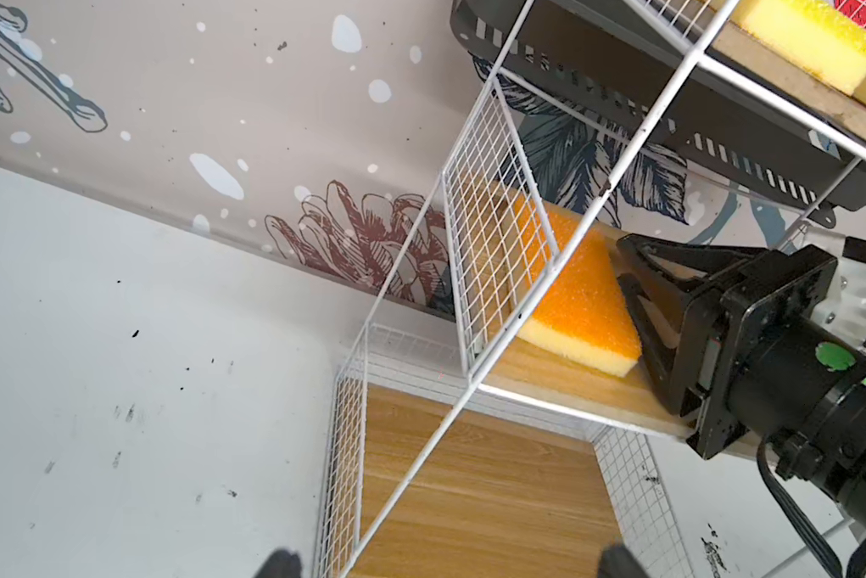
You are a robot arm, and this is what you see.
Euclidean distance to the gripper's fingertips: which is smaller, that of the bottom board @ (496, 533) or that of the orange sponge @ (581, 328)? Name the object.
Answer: the orange sponge
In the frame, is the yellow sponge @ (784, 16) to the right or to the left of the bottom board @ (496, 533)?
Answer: right
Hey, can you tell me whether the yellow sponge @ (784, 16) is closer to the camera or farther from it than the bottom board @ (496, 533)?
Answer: closer
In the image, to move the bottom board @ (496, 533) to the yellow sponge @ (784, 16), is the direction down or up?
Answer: up
